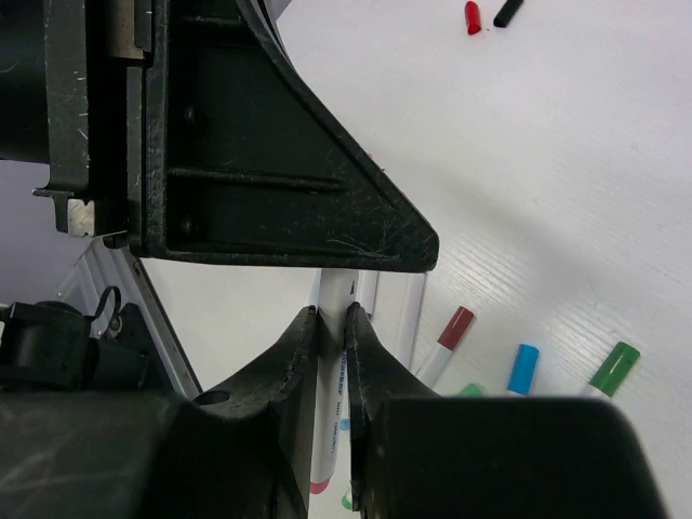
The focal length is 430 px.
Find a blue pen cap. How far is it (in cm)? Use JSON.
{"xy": [527, 356], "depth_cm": 26.0}
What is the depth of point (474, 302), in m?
0.295
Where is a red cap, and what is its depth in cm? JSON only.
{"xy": [462, 318], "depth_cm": 29.0}
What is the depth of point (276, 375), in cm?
8.7
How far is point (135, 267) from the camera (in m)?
0.551
